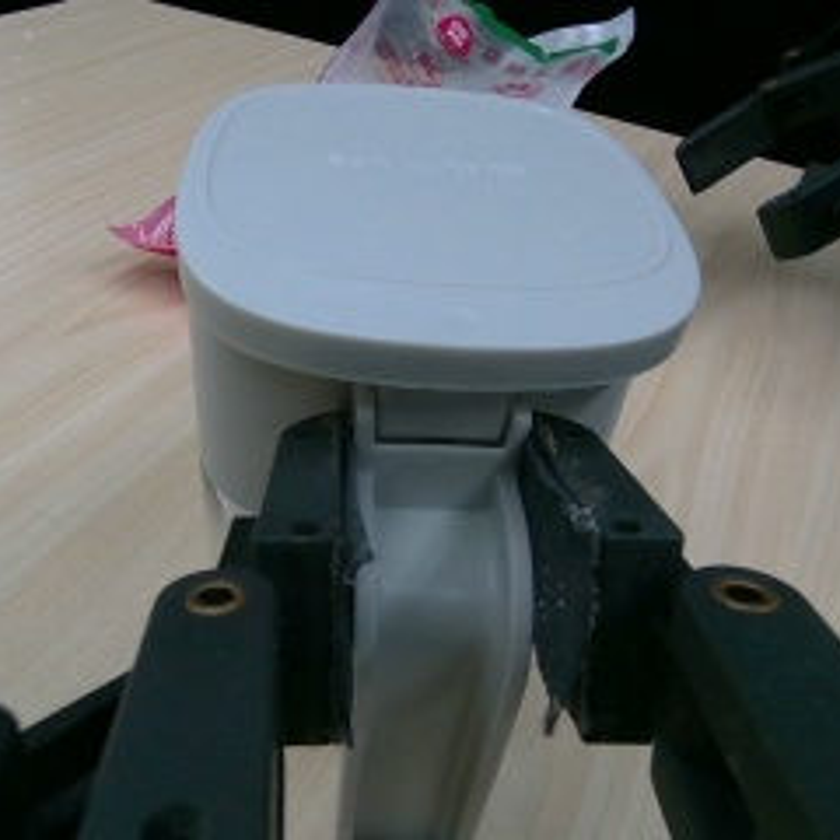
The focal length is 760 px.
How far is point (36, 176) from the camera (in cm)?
36.4
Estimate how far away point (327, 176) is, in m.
0.103
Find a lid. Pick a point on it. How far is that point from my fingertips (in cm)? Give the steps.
Where the fingertips would meet: at (435, 471), depth ~ 11.4 cm
Lid: at (435, 243), depth ~ 9.3 cm
Forward = object depth - fingertip depth = 9.3 - 11.4 = -2.1 cm
Right of the fingertips ~ -0.2 cm
Down from the fingertips ~ -2.9 cm
Straight-line distance = sqrt(forward**2 + right**2 + down**2) = sqrt((-2.1)**2 + (-0.2)**2 + (-2.9)**2) = 3.6 cm
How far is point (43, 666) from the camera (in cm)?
17.6
